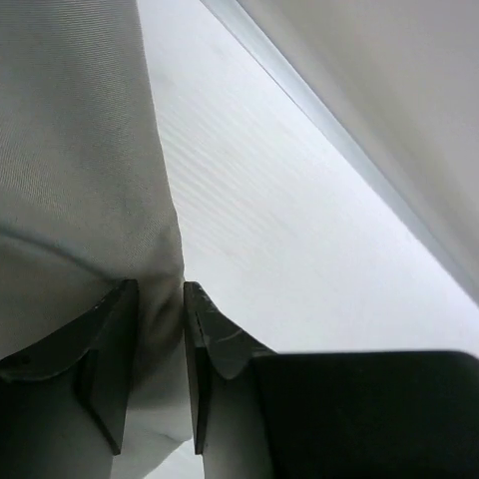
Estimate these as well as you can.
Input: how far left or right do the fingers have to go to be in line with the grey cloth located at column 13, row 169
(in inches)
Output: 2.1 inches to the left
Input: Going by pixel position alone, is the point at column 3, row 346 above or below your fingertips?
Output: below
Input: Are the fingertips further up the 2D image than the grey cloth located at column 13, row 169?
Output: no
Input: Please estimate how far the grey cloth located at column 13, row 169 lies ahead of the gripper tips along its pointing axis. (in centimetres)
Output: 2.5 centimetres
